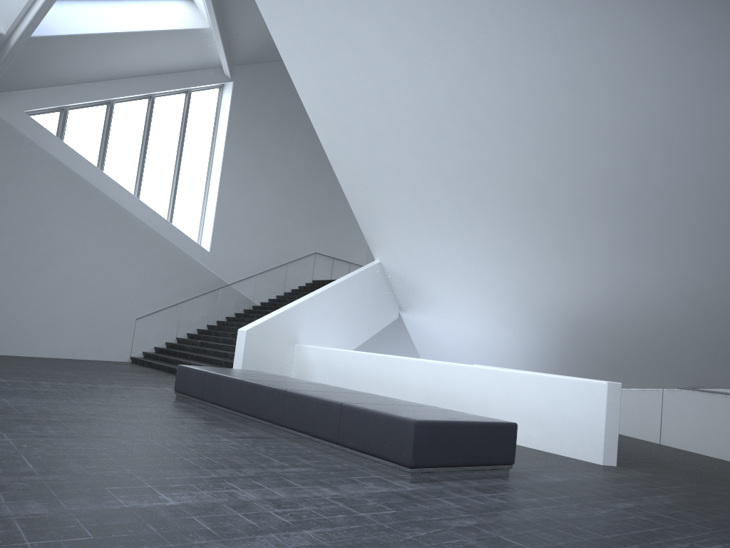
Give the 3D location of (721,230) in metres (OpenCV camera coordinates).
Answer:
(4.76, -0.59, 8.45)

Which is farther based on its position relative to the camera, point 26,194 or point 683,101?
point 26,194

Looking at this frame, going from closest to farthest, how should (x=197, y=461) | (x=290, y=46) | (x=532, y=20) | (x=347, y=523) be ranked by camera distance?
1. (x=347, y=523)
2. (x=197, y=461)
3. (x=532, y=20)
4. (x=290, y=46)

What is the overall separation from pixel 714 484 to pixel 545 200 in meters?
5.04

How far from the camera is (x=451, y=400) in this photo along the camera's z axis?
1059 cm

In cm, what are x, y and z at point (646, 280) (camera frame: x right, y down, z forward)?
(458, 10, 1026)

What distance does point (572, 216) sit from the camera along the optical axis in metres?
10.5

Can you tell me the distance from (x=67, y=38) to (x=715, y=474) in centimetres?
1585

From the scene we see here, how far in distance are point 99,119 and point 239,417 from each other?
1305 centimetres

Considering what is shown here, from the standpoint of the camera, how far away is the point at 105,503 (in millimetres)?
4073

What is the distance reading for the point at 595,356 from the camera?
43.0ft

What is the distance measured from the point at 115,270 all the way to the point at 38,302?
232 centimetres

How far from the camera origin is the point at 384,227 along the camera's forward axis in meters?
16.5

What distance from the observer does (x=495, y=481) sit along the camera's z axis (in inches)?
248

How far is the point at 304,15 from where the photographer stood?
12304 mm

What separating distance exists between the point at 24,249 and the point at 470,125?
1179cm

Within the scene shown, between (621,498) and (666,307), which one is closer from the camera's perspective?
(621,498)

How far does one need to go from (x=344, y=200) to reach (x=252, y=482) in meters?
21.8

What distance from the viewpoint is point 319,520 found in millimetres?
4231

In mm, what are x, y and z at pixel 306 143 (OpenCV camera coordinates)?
(-2244, -5025, 24418)

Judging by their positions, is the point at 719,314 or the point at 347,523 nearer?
the point at 347,523

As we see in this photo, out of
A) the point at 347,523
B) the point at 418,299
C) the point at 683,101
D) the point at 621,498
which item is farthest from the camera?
the point at 418,299

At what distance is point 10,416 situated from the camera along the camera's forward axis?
695 centimetres
